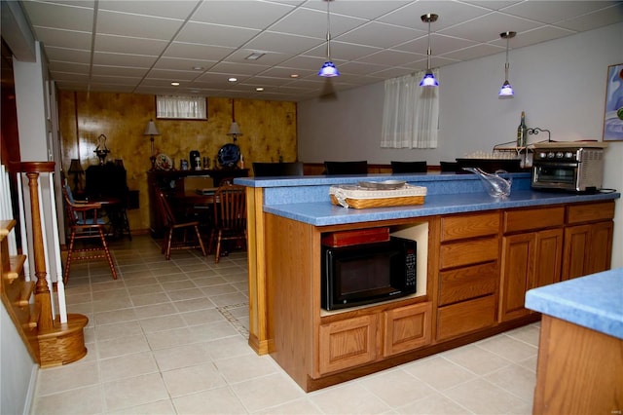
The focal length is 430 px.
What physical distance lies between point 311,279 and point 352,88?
538cm

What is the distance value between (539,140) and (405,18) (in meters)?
1.94

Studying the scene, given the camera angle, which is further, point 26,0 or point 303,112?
point 303,112

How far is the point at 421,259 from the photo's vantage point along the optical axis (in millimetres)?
2525

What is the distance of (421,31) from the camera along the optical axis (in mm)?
3883

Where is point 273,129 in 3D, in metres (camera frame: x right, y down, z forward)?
(-0.77, -1.57, 8.55)

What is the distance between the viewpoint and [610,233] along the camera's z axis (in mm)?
3500

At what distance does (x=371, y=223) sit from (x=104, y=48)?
3595 millimetres

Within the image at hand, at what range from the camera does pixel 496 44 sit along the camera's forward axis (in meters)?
4.32

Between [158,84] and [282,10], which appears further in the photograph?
[158,84]

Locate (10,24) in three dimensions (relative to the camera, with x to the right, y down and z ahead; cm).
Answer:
(-204, -124, 289)

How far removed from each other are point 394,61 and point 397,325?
3634 millimetres

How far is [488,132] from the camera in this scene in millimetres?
4859

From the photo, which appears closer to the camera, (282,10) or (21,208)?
(21,208)

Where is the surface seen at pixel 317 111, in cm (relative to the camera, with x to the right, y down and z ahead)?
(12, -181, 804)

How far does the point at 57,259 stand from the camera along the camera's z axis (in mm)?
2611

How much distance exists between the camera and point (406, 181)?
2.96 meters

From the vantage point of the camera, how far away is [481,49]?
4496 millimetres

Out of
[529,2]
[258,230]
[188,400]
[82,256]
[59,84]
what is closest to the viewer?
[188,400]

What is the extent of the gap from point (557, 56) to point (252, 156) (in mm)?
5555

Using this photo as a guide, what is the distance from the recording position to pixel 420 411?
205 cm

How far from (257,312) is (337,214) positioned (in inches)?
36.1

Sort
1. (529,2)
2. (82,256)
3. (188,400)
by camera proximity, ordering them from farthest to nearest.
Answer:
(82,256) > (529,2) > (188,400)
